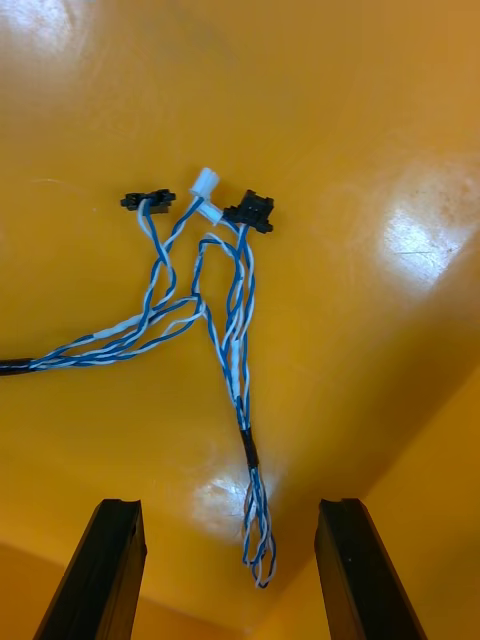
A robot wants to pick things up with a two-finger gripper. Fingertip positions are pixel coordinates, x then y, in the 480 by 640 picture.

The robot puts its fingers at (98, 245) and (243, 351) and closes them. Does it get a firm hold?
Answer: Yes

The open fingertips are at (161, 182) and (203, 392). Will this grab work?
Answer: No

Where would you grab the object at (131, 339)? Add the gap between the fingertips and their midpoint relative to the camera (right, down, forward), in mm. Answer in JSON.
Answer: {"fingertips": [[133, 272], [188, 346]], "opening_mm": 30, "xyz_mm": [-23, -3, 130]}

